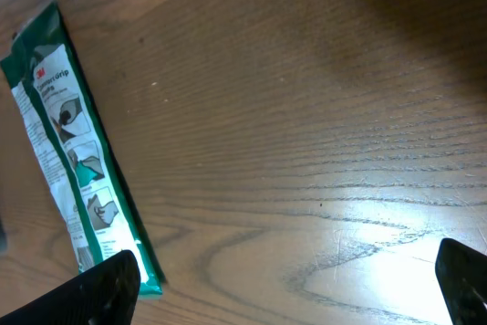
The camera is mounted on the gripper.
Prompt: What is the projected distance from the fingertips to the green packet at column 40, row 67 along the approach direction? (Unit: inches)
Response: Still 9.3in.

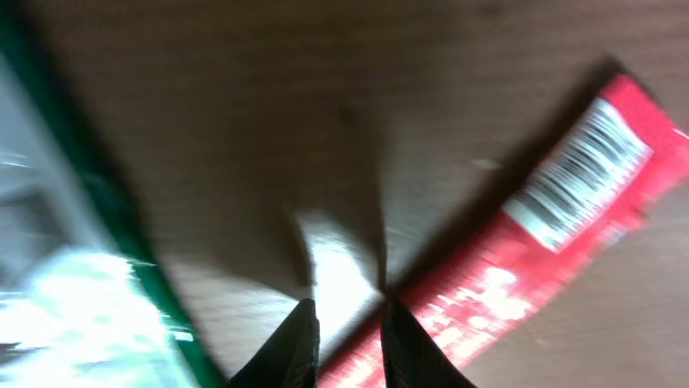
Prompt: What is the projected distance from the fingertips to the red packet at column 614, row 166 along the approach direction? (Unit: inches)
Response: Still 0.3in.

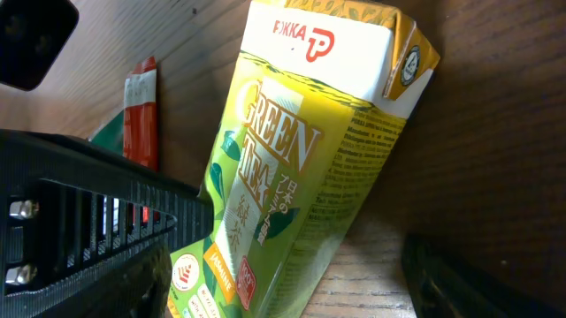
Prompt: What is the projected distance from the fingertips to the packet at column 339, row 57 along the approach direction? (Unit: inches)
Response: Still 0.2in.

